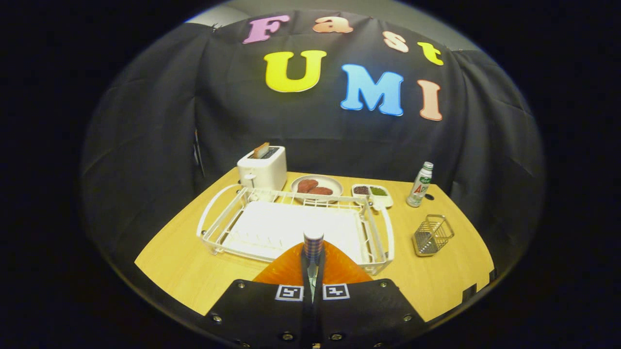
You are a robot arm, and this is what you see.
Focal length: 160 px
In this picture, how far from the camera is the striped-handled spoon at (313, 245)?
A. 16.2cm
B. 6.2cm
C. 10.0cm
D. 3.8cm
C
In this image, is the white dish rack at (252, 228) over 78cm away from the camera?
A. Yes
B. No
B
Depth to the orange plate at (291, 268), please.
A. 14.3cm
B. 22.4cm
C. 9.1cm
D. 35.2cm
C
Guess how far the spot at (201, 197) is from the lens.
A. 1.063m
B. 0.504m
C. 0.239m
B
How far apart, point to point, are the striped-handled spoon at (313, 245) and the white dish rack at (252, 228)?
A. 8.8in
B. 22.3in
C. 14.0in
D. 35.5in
C
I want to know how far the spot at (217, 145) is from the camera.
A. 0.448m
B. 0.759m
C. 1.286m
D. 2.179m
B
